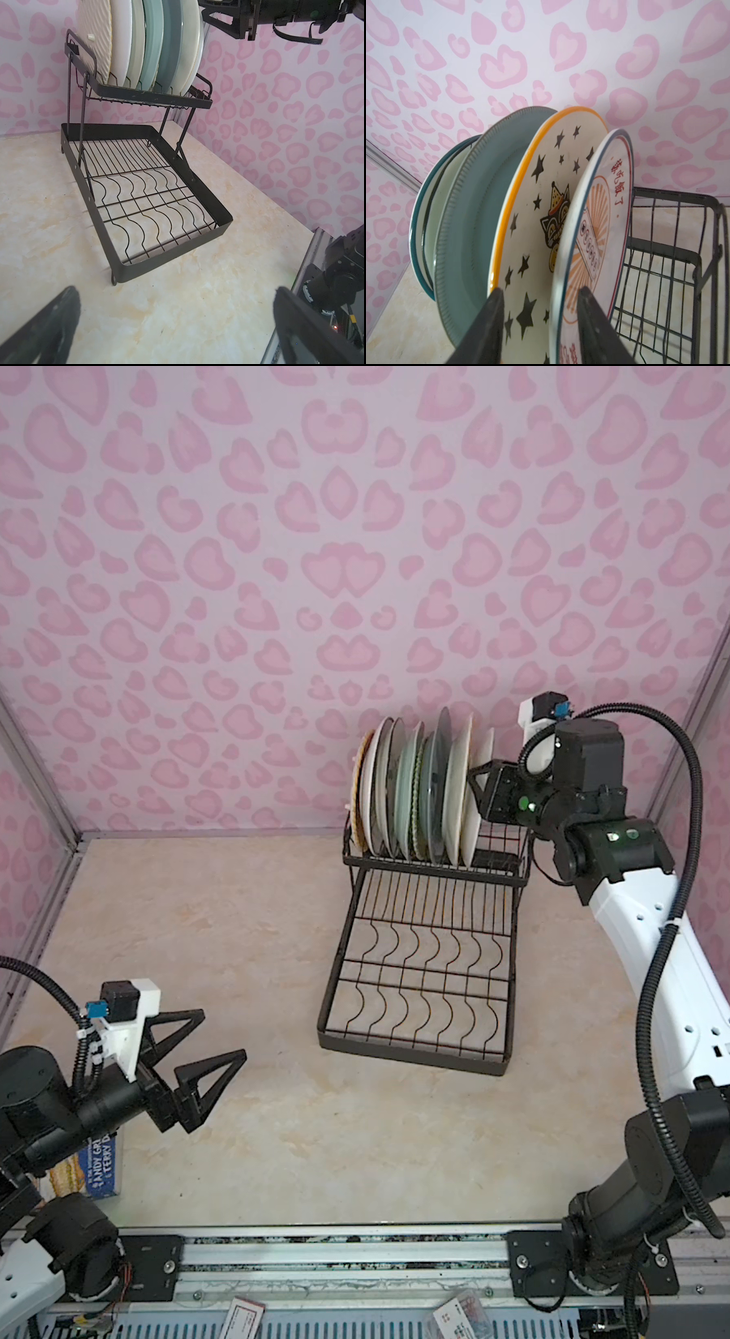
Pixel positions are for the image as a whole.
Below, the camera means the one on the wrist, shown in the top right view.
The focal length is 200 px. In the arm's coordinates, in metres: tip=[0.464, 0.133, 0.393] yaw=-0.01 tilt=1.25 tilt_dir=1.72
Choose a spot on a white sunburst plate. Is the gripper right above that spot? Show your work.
White sunburst plate: at (598, 221)
Going straight down, the gripper lands at: (543, 305)
Gap right in the picture ≈ 0.029 m
Gap up in the picture ≈ 0.070 m
Picture right, in the arm's axes = (cos(yaw), sin(yaw)) = (cos(-0.01), sin(-0.01)) = (1.000, -0.010)
Picture up, in the arm's axes = (-sin(yaw), cos(yaw)) = (0.010, 1.000)
Move = gap right × picture right + gap up × picture up = 0.029 × (1.000, -0.010) + 0.070 × (0.010, 1.000) = (0.030, 0.070) m
New position = tip + move = (0.464, 0.133) + (0.030, 0.070) = (0.494, 0.203) m
Distance to move = √(0.030² + 0.070²) = 0.076 m
Lined up (within 0.02 m)? 0.076 ≥ 0.02, so no
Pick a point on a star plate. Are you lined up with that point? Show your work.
Star plate: at (544, 202)
Going straight down, the gripper lands at: (543, 305)
Gap right in the picture ≈ 0.001 m
Gap up in the picture ≈ 0.061 m
Picture right, in the arm's axes = (cos(yaw), sin(yaw)) = (cos(-0.01), sin(-0.01)) = (1.000, -0.010)
Picture up, in the arm's axes = (-sin(yaw), cos(yaw)) = (0.010, 1.000)
Move = gap right × picture right + gap up × picture up = 0.001 × (1.000, -0.010) + 0.061 × (0.010, 1.000) = (0.002, 0.061) m
New position = tip + move = (0.464, 0.133) + (0.002, 0.061) = (0.466, 0.194) m
Distance to move = √(0.002² + 0.061²) = 0.061 m
Lined up (within 0.02 m)? 0.061 ≥ 0.02, so no
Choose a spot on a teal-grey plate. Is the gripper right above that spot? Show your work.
Teal-grey plate: at (475, 221)
Going straight down, the gripper lands at: (543, 305)
Gap right in the picture ≈ -0.046 m
Gap up in the picture ≈ 0.052 m
Picture right, in the arm's axes = (cos(yaw), sin(yaw)) = (cos(-0.01), sin(-0.01)) = (1.000, -0.010)
Picture up, in the arm's axes = (-sin(yaw), cos(yaw)) = (0.010, 1.000)
Move = gap right × picture right + gap up × picture up = -0.046 × (1.000, -0.010) + 0.052 × (0.010, 1.000) = (-0.045, 0.052) m
New position = tip + move = (0.464, 0.133) + (-0.045, 0.052) = (0.419, 0.185) m
Distance to move = √((-0.045)² + 0.052²) = 0.069 m
Lined up (within 0.02 m)? 0.069 ≥ 0.02, so no
